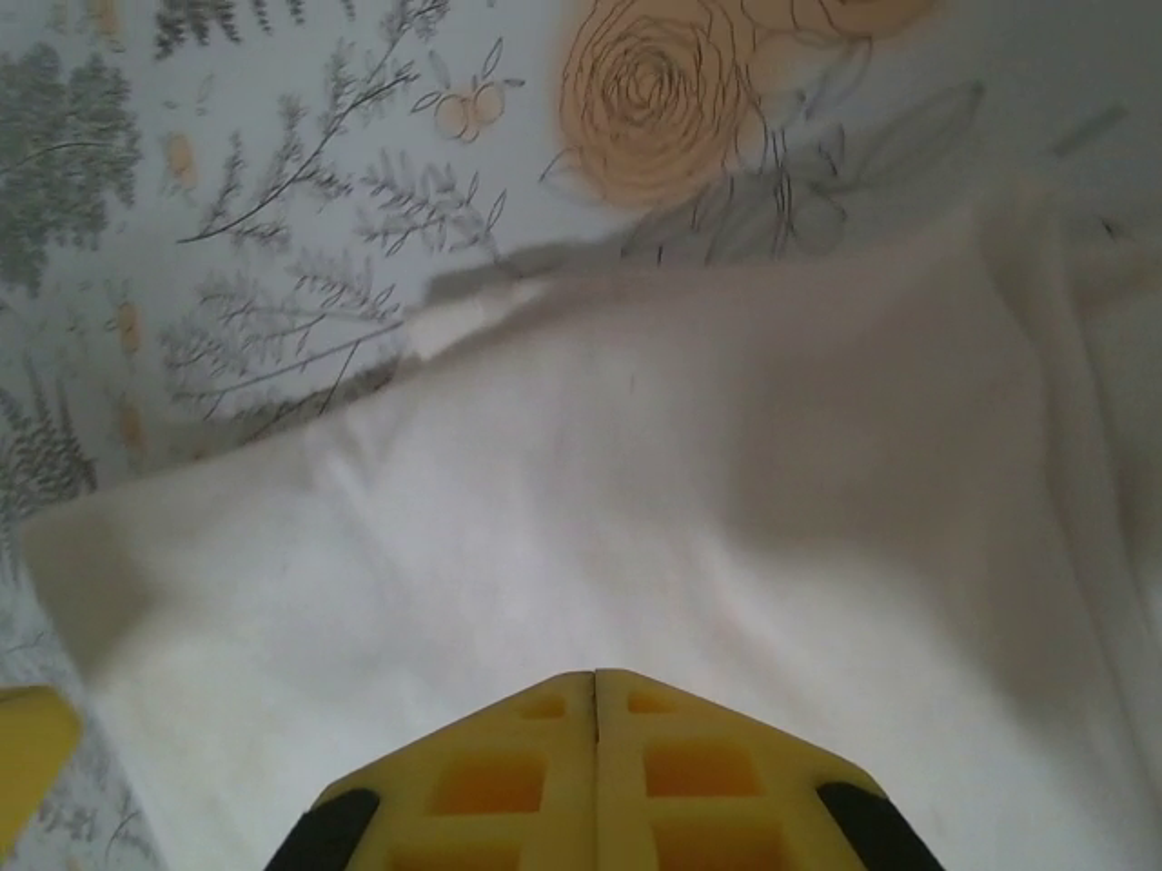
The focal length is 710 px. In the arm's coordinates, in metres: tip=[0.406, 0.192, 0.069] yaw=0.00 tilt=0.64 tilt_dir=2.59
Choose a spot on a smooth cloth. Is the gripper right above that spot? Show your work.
Smooth cloth: pixel (690, 472)
Spot straight below the gripper: (721, 601)
Offset right in the picture ≈ -0.006 m
Offset up in the picture ≈ 0.024 m
Picture right, in the arm's axes = (cos(yaw), sin(yaw)) = (cos(0.00), sin(0.00)) = (1.000, 0.000)
Picture up, in the arm's axes = (-sin(yaw), cos(yaw)) = (0.000, 1.000)
Move = offset right × picture right + offset up × picture up = -0.006 × (1.000, 0.000) + 0.024 × (0.000, 1.000) = (-0.006, 0.024) m
New position = tip + move = (0.406, 0.192) + (-0.006, 0.024) = (0.400, 0.216) m
Distance to move = √((-0.006)² + 0.024²) = 0.025 m
Lined up (within 0.02 m)? 0.025 ≥ 0.02, so no
